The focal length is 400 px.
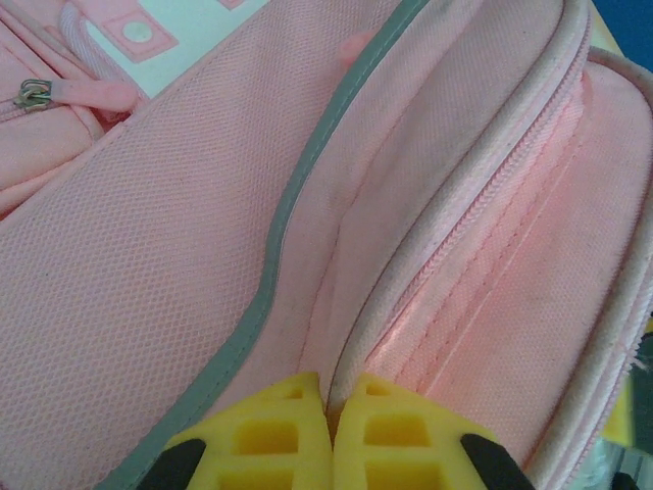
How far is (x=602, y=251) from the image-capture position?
109 millimetres

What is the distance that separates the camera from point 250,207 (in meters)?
0.151

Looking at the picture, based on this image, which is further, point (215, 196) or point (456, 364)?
point (215, 196)

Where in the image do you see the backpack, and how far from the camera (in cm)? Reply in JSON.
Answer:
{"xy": [152, 254], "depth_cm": 13.5}

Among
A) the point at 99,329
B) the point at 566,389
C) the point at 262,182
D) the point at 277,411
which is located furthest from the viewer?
the point at 262,182

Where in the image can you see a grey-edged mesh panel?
(122, 336)

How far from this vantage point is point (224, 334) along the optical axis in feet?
0.437

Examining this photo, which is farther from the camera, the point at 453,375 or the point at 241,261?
the point at 241,261

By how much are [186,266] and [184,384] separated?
3.8 cm

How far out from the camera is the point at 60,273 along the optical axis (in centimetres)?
12.8

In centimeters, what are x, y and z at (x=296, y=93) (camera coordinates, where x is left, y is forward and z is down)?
(1.3, 16.3, -6.1)

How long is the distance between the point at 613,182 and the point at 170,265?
141 mm

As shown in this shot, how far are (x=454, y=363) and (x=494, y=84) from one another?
0.069 m

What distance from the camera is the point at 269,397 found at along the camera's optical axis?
7.8 cm

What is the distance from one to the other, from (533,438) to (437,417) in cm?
4.3

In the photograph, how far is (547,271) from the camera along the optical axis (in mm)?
109

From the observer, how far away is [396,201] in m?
0.094

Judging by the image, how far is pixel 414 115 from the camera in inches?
4.29

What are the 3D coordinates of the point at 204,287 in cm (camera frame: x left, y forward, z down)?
(4.2, 13.7, 1.5)
